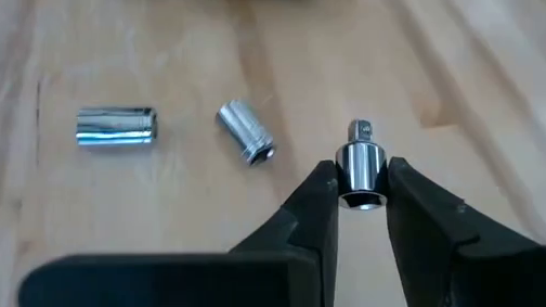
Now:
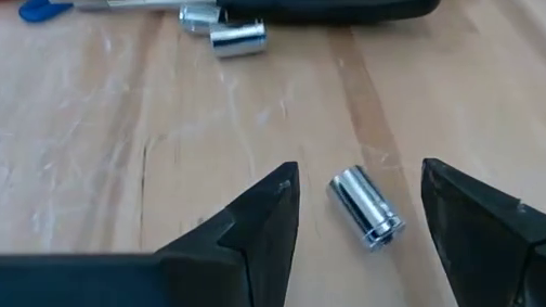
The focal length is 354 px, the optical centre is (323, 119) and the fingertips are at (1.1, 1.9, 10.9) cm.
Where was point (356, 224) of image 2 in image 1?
[236, 144]
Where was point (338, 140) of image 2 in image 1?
[228, 83]
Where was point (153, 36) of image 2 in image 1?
out of view
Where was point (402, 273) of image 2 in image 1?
[275, 187]
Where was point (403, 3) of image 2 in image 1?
out of view
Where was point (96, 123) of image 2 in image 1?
out of view
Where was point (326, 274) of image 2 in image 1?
[211, 184]
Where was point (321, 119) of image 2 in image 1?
[214, 66]
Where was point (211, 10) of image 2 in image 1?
out of view
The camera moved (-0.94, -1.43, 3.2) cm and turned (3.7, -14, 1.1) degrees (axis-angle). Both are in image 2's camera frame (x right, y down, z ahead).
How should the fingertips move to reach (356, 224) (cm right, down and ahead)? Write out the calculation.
Same point in image 1: (236, 144)
Lens distortion: small
Without the rotation = (236, 144) rotated by (-3.7, 14, -1.1) degrees = (325, 167)
Shift in y = 167 - 224 = -57 px
Pixels from centre = 167 - 119 = 48 px
Depth = (focal length · move down - pixels from centre · move ahead) / shift = (354 · (-1.43) - 48 · 3.2) / (-57) = (-506.22 - 153.6) / (-57) = -659.82 / (-57) = 11.6 cm
Right of the camera = (x - centre x) · depth / focal length = (356 - 323) · 11.6 / 354 = 1.1 cm
Down from the camera = (y - centre y) · depth / focal length = (224 - 119) · 11.6 / 354 = 3.4 cm
From the fingertips = (right, down, depth) - fingertips = (1.1, 3.4, 11.6) - (1.1, 1.9, 10.9) = (0.0, 1.5, 0.7) cm
Between the fingers? maybe
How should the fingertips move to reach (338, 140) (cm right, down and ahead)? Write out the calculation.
Same point in image 1: (228, 83)
Lens distortion: small
Without the rotation = (228, 83) rotated by (-3.7, 14, -1.1) degrees = (316, 108)
Shift in y = 108 - 140 = -32 px
Pixels from centre = 108 - 119 = -11 px
Depth = (focal length · move down - pixels from centre · move ahead) / shift = (354 · (-1.43) - (-11) · 3.2) / (-32) = (-506.22 - (-35.2)) / (-32) = -471.02 / (-32) = 14.7 cm
Right of the camera = (x - centre x) · depth / focal length = (338 - 323) · 14.7 / 354 = 0.6 cm
Down from the camera = (y - centre y) · depth / focal length = (140 - 119) · 14.7 / 354 = 0.9 cm
From the fingertips = (right, down, depth) - fingertips = (0.6, 0.9, 14.7) - (1.1, 1.9, 10.9) = (-0.5, -1.0, 3.8) cm
Between the fingers? no
